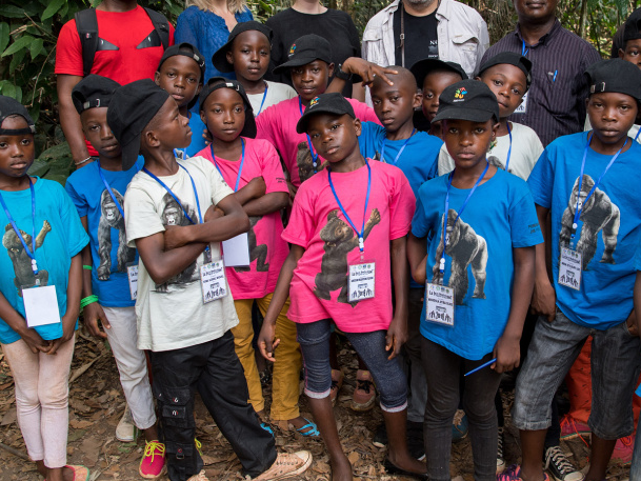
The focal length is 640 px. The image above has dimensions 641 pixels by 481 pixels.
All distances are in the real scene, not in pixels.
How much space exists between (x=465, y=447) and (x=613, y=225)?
1579mm

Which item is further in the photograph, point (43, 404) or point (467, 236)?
point (43, 404)

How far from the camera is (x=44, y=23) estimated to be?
4.76 meters

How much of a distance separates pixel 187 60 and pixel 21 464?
2.38 metres

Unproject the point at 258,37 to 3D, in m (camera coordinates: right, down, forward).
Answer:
(-0.35, -1.16, 3.65)

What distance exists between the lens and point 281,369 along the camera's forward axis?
3.67 meters

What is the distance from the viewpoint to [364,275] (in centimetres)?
293

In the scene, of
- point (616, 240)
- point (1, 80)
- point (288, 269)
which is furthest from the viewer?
point (1, 80)

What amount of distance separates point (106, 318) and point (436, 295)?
5.66ft

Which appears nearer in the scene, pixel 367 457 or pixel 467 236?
pixel 467 236

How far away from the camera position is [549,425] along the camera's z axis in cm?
313

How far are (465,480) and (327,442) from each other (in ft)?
2.40

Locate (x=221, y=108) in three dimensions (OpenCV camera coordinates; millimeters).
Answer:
(-494, -670, 3277)

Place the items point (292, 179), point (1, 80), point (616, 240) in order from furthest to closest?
point (1, 80)
point (292, 179)
point (616, 240)

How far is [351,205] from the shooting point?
2946mm

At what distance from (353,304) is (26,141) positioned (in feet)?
5.42

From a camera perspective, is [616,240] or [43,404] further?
[43,404]

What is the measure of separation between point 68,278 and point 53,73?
2474mm

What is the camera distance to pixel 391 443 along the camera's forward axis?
3.28 meters

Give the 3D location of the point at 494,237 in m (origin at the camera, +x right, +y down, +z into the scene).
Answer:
(0.73, -0.01, 2.61)

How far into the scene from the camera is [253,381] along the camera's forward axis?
12.3 ft

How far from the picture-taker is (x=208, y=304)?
3.08m

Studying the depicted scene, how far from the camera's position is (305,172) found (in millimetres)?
3615
